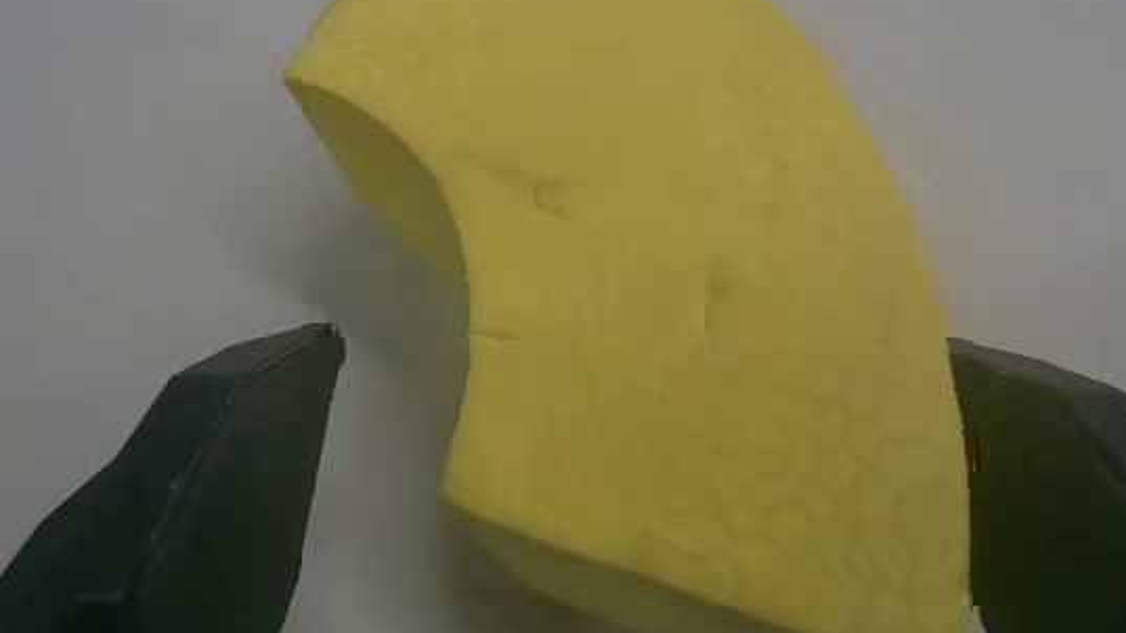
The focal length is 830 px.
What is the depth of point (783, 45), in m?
0.091
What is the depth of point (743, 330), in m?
0.074
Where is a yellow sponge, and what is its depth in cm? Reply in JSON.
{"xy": [699, 348], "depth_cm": 7.4}
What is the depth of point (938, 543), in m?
0.069
